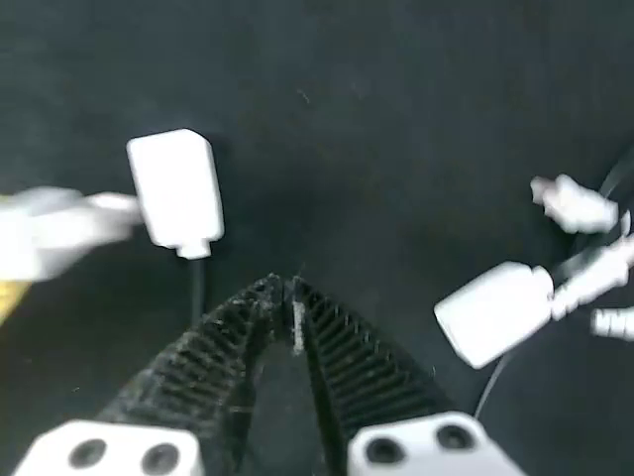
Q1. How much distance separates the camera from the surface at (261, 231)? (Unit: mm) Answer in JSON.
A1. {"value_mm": 223}

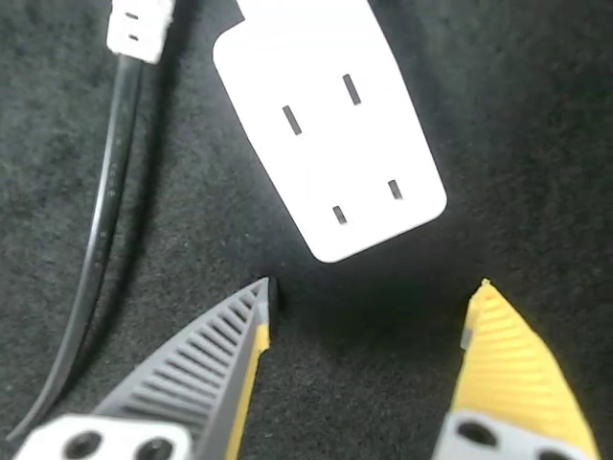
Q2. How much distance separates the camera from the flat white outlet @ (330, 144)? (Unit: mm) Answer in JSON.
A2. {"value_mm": 81}

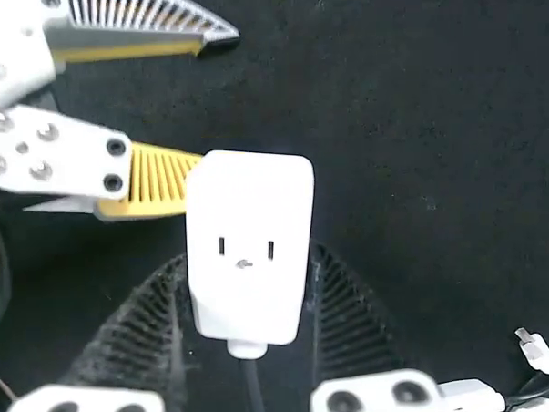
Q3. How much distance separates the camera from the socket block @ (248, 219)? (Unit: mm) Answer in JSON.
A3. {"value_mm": 109}

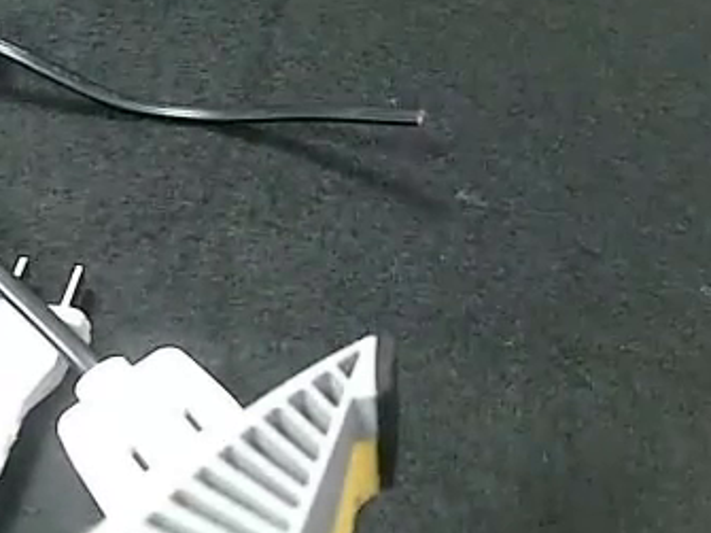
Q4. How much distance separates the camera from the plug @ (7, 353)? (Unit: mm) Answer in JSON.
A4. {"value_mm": 211}

